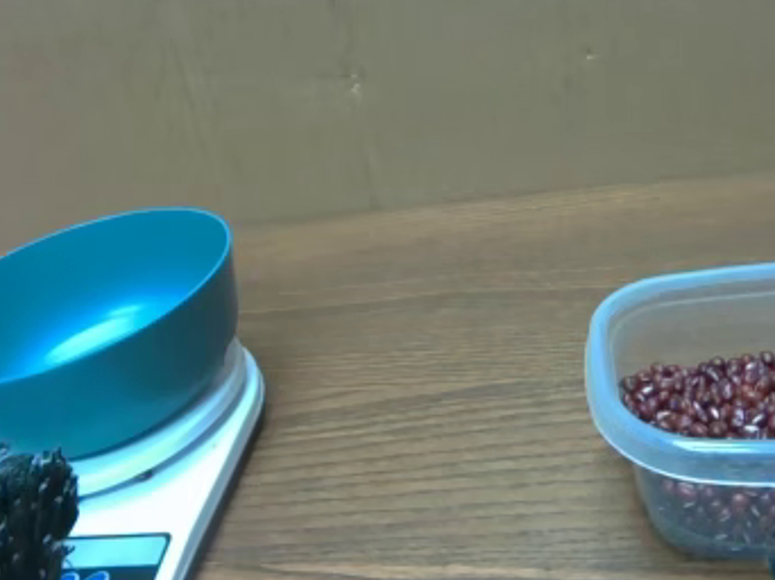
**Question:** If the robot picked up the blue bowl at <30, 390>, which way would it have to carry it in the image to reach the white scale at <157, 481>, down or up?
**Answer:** down

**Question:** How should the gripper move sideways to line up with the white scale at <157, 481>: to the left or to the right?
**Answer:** left

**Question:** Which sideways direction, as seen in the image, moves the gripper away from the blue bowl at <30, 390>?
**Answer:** right

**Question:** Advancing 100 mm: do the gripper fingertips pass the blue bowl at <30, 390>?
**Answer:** No.

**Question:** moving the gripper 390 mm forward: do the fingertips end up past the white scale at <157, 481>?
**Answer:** Yes.

